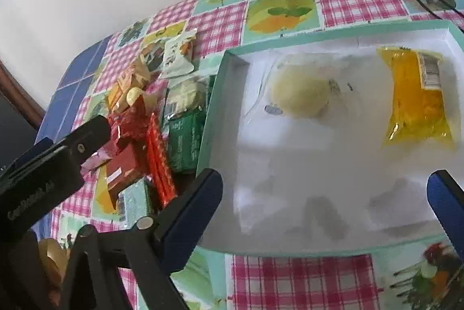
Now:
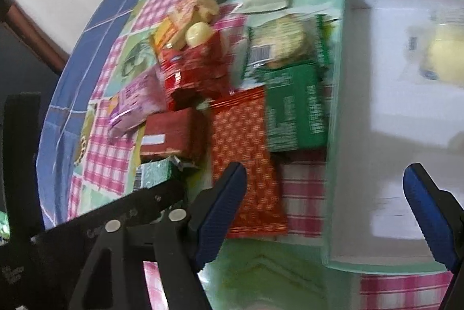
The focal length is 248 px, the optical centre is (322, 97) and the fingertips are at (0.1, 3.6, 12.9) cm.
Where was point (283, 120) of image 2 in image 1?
[176, 152]
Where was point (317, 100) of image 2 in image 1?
[195, 137]
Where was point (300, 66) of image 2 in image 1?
[190, 115]
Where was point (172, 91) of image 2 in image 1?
[117, 140]
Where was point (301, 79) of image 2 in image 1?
[188, 124]
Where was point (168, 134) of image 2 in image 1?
[115, 168]
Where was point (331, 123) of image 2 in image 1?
[199, 153]
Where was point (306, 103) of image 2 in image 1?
[190, 140]
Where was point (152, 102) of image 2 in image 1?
[106, 148]
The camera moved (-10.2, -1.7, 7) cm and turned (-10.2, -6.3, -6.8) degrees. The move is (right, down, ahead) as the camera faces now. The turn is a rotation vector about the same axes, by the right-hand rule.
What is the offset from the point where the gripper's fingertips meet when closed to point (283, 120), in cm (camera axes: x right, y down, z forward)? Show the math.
Same point in image 1: (176, 152)
Lens distortion: too large to triangulate
Depth by eye ≈ 17.3 cm
Right of the camera = (x - centre x) × depth / focal length = (283 - 322) × 17.3 / 248 = -2.7 cm
Down from the camera = (y - centre y) × depth / focal length = (120 - 97) × 17.3 / 248 = 1.6 cm
Offset = (right, down, depth) - fingertips = (-2.7, 1.6, 17.3) - (0.1, 3.6, 12.9) = (-2.8, -2.0, 4.4) cm
Between the fingers? no
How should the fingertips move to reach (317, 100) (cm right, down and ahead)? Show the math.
Same point in image 1: (195, 137)
Lens distortion: too large to triangulate
Depth by eye ≈ 17.7 cm
Right of the camera = (x - centre x) × depth / focal length = (317 - 322) × 17.7 / 248 = -0.4 cm
Down from the camera = (y - centre y) × depth / focal length = (100 - 97) × 17.7 / 248 = 0.2 cm
Offset = (right, down, depth) - fingertips = (-0.4, 0.2, 17.7) - (0.1, 3.6, 12.9) = (-0.5, -3.4, 4.8) cm
Between the fingers? no
